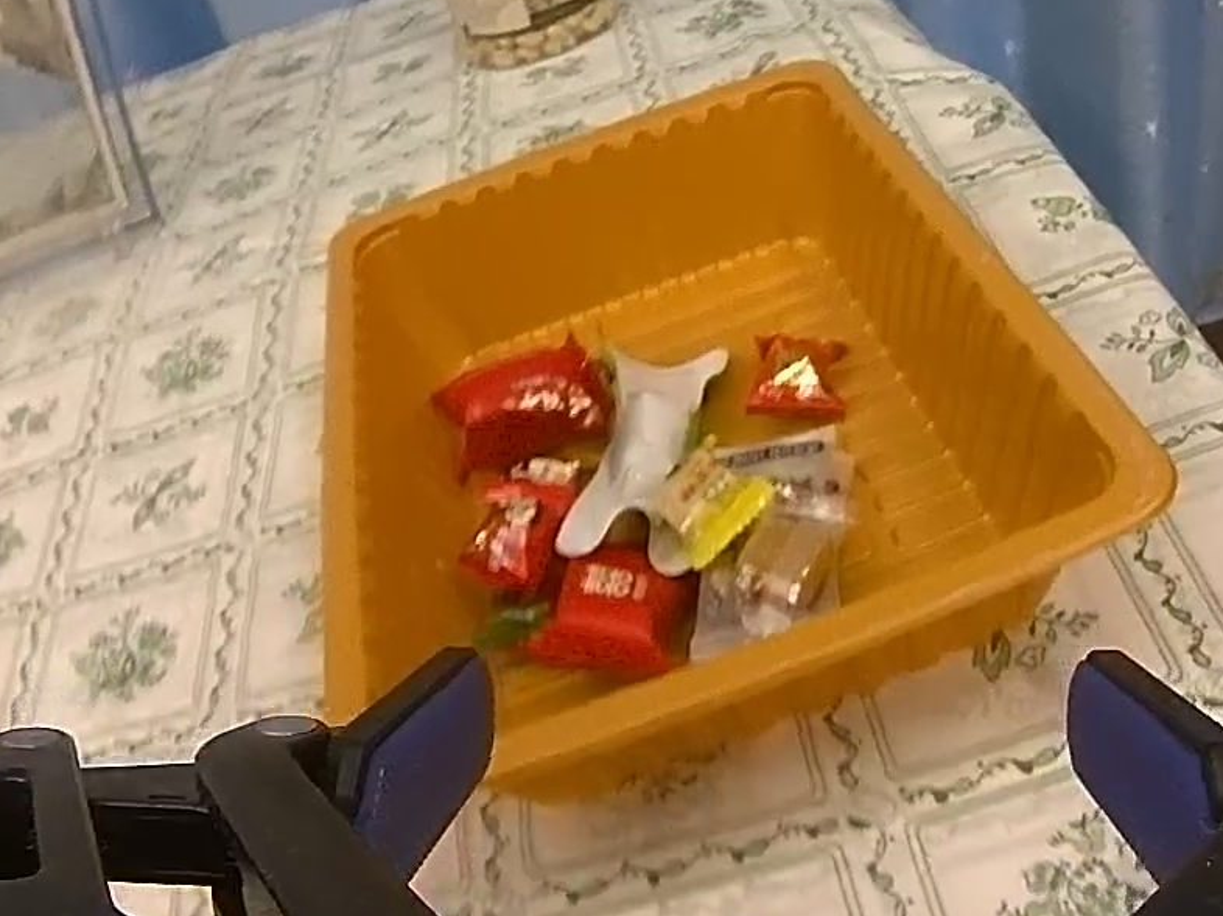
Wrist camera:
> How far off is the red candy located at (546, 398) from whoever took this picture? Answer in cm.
Roughly 39.4cm
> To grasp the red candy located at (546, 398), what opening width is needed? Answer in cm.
Roughly 3.5cm
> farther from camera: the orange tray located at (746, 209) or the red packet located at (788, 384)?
The orange tray
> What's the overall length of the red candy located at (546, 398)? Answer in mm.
Roughly 52mm
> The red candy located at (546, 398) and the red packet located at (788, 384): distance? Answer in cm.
Roughly 8.2cm
